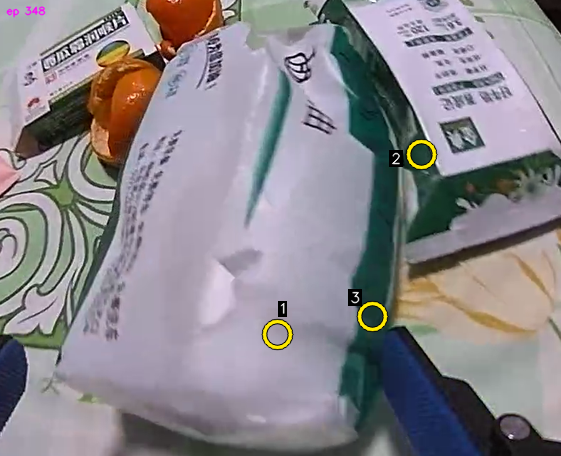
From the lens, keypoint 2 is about 15.5 centimeters away.
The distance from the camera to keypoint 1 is 10.3 centimeters.
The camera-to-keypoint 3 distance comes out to 11.9 centimeters.
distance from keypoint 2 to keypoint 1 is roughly 9.0 centimeters
